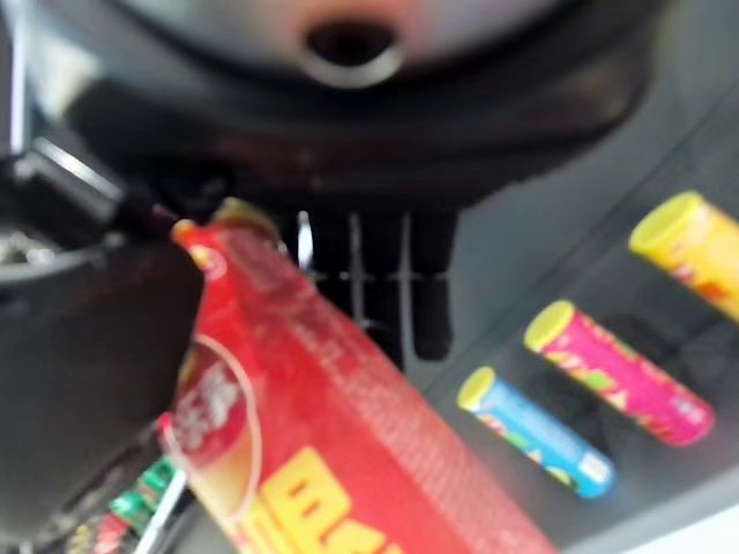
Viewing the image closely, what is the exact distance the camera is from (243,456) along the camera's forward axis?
75 millimetres

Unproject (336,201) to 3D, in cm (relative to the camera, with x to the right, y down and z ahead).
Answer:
(-0.7, -1.9, 7.7)

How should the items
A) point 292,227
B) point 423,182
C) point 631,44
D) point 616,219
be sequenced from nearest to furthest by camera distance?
point 631,44, point 423,182, point 292,227, point 616,219

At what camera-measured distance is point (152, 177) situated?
0.062 m

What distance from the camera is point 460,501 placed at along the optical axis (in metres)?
0.079

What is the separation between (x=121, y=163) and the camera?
0.060 meters

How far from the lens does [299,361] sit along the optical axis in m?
0.079

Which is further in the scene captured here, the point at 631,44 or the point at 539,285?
the point at 539,285

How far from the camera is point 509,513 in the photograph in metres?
0.086

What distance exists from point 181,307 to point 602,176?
1.653ft

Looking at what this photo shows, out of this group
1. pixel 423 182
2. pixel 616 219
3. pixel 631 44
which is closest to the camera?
pixel 631 44

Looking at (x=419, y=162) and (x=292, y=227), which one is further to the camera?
(x=292, y=227)

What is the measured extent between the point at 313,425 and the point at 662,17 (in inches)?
3.51

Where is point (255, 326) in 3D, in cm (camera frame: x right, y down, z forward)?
(-2.6, 0.9, 8.0)

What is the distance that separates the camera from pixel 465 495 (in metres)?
0.081

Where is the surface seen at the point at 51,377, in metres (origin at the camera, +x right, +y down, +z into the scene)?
(-0.047, 0.013, 0.051)

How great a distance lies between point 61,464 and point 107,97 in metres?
0.058

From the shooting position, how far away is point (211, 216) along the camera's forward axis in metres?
0.071

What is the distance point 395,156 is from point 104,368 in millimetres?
60

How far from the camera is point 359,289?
0.124 m

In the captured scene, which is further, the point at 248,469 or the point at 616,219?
the point at 616,219

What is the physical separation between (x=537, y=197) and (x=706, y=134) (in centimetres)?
17.6

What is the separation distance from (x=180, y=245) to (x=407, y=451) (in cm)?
6.4
